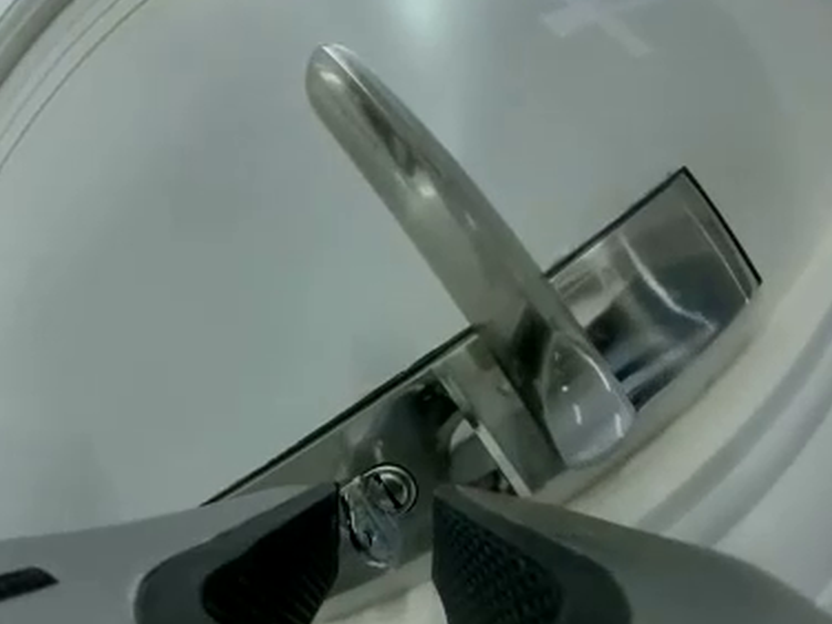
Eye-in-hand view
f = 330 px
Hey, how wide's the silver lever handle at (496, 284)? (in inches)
0.8
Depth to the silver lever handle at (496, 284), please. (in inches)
2.8
